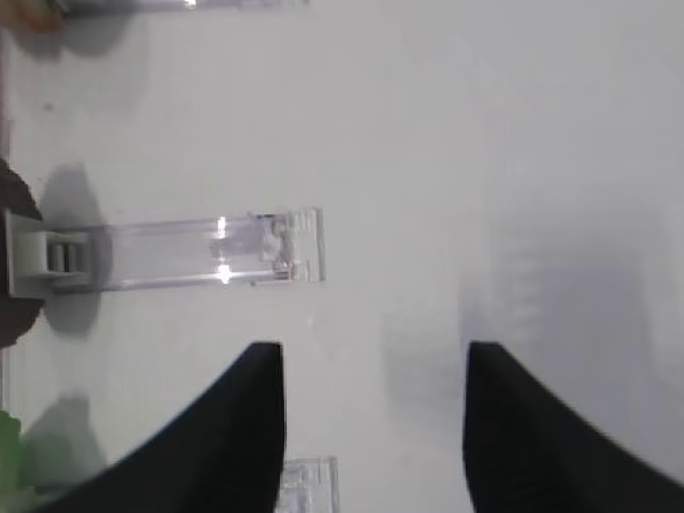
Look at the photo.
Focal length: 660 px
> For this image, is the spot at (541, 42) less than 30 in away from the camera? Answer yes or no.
yes
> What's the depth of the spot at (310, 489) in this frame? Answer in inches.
13.0 in
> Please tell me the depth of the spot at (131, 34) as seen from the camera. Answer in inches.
13.9 in
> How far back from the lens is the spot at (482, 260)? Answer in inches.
13.1 in
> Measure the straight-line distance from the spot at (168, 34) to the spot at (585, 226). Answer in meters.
0.238 m
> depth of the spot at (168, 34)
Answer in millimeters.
352 mm
